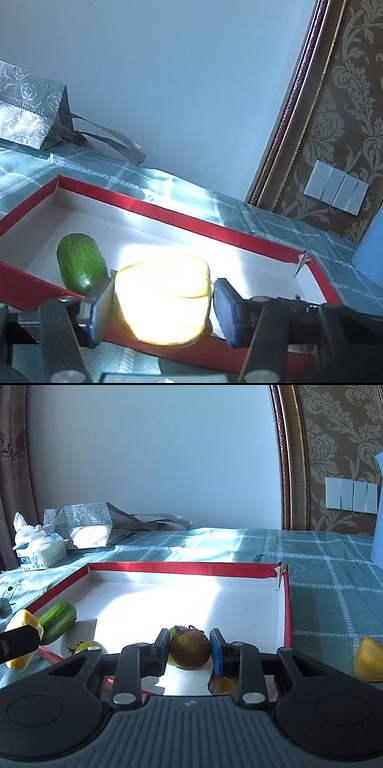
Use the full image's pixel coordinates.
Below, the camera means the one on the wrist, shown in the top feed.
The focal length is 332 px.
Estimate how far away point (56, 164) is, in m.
0.50
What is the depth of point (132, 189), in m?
0.50
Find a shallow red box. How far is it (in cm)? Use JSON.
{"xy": [17, 277], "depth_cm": 18.6}
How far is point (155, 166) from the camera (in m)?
0.80
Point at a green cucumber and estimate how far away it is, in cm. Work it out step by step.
Position in the image: (81, 263)
Edges: (59, 272), (102, 254)
Apparent size = sqrt((102 - 59)^2 + (272 - 254)^2) = 47 px
Real size: about 3.2 cm
Depth = focal length * real size / apparent size = 332 * 3.2 / 47 = 22.6 cm
